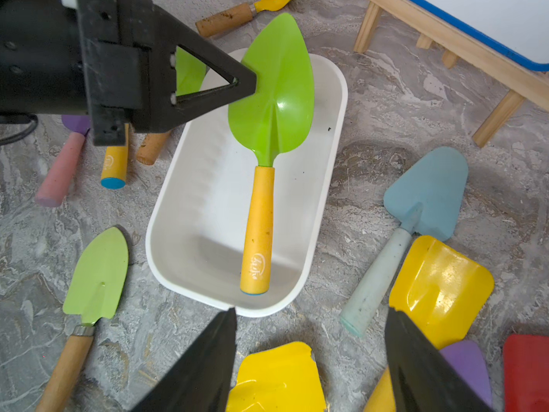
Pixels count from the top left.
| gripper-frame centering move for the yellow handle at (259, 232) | 4.3 cm to the left, 3.8 cm down |
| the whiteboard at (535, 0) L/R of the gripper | right |
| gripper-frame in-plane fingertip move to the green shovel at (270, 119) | 3.6 cm to the left, 3.3 cm up |
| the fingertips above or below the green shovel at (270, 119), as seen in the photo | below |
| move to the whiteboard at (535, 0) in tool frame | 16.6 cm to the right, 11.2 cm up, 16.9 cm forward |
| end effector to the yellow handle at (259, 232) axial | 9.9 cm |
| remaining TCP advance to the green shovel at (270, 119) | 14.2 cm |
